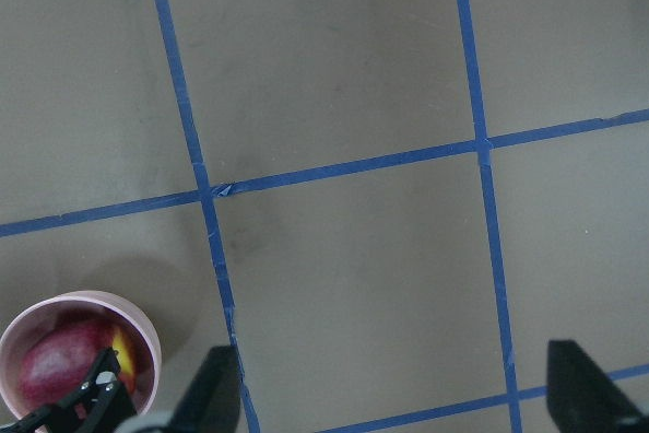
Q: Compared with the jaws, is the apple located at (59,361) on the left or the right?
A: Left
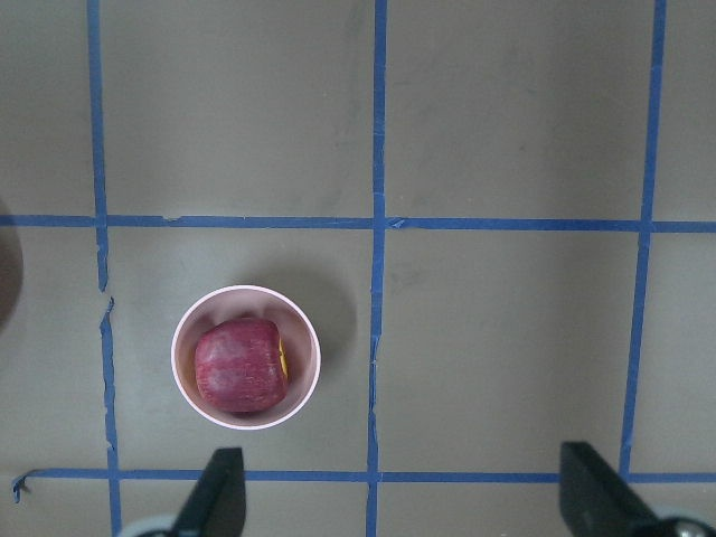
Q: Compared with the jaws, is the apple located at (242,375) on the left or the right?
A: Left
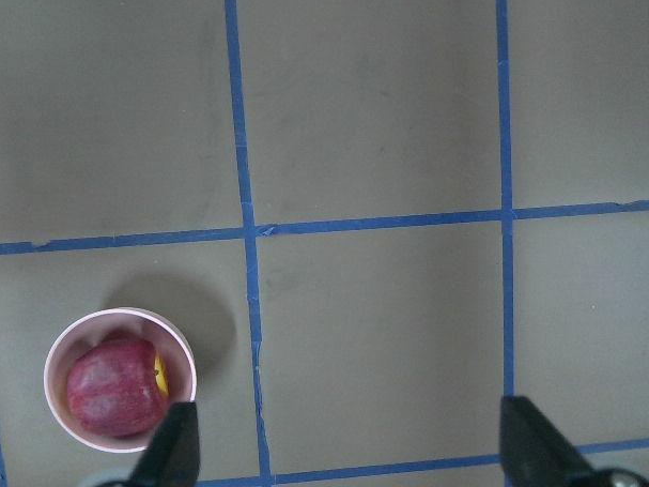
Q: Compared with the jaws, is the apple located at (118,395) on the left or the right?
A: Left
